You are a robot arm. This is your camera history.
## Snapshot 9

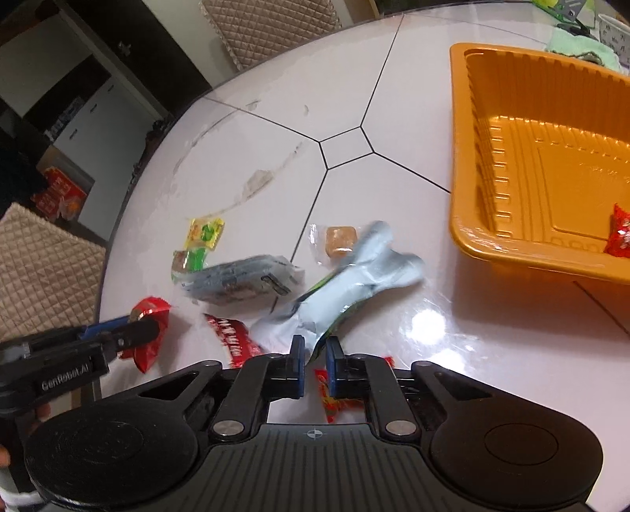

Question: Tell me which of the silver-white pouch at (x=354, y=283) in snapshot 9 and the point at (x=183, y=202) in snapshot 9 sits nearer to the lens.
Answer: the silver-white pouch at (x=354, y=283) in snapshot 9

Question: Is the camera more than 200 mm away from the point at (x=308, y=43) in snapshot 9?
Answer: yes

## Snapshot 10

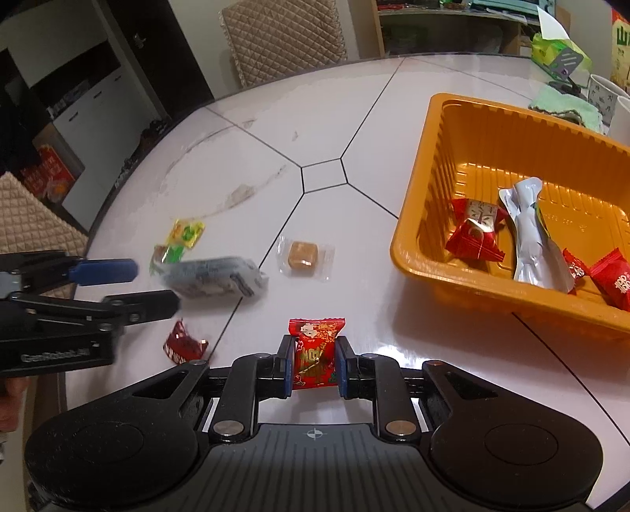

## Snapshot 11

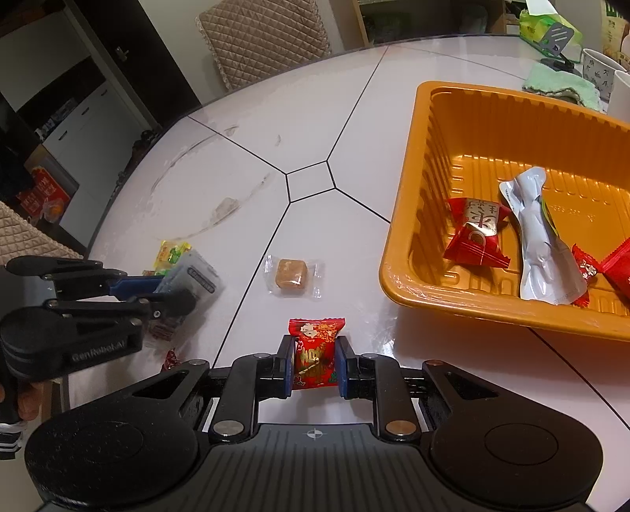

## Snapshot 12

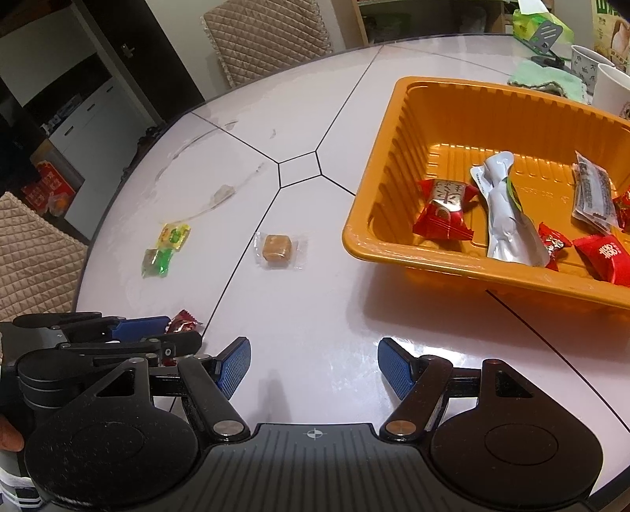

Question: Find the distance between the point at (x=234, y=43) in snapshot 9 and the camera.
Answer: about 807 mm

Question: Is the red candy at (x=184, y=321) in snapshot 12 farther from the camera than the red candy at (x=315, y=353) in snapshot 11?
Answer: yes

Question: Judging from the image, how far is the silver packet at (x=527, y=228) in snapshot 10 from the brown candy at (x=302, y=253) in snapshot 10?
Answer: about 177 mm

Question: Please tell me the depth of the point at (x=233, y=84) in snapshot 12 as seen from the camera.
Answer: about 964 mm

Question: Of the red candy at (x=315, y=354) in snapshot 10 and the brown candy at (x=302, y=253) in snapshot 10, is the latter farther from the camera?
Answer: yes

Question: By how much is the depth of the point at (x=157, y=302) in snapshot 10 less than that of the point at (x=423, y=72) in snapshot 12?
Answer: 192 mm

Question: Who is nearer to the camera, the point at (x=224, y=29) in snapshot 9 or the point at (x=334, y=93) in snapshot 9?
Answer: the point at (x=334, y=93) in snapshot 9

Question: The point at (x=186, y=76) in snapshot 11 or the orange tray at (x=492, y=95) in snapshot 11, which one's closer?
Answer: the orange tray at (x=492, y=95) in snapshot 11

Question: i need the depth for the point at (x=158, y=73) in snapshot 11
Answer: about 2034 mm

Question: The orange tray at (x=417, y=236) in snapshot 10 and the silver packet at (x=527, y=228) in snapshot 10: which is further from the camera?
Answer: the silver packet

